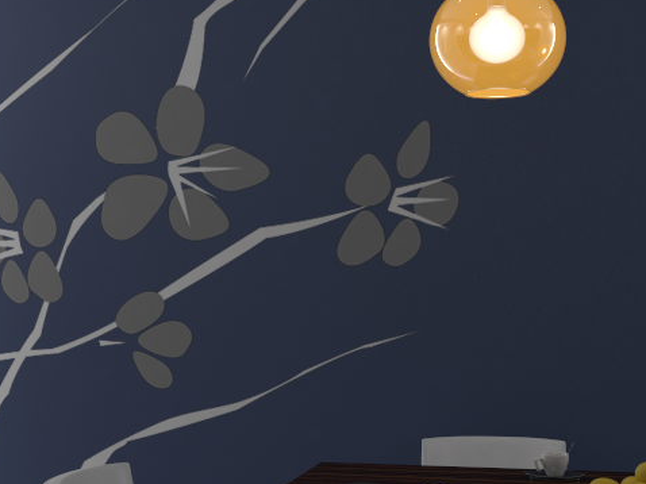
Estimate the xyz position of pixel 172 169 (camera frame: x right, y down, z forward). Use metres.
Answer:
(-0.63, -0.30, 5.02)

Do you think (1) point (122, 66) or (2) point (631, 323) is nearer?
(2) point (631, 323)

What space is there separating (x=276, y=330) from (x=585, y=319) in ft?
4.02

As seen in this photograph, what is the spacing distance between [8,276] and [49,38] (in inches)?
41.4

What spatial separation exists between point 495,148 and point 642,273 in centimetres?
74

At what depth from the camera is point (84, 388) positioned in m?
5.07

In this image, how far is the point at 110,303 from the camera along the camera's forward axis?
506cm

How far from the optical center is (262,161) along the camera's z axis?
16.2 ft

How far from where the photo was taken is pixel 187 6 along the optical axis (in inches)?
198

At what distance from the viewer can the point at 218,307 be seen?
495cm

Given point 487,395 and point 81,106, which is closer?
point 487,395

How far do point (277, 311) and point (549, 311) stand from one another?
108 centimetres

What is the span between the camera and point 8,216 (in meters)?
5.17

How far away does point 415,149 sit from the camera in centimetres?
480

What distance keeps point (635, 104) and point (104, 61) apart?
86.4 inches

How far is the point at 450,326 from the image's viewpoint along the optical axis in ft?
15.6

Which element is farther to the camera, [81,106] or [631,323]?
[81,106]

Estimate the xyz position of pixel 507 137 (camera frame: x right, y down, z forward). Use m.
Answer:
(0.72, -0.41, 4.73)

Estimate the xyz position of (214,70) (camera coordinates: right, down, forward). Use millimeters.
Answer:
(-456, -715, 4995)

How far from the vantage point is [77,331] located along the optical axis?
5.08m

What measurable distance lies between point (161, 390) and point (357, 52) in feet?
5.30
